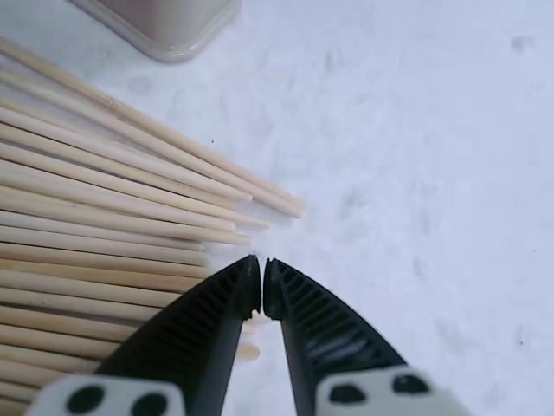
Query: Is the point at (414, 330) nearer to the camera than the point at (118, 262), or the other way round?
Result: The point at (118, 262)
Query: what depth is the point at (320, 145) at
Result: 207 mm
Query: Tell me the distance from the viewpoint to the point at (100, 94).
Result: 180 mm
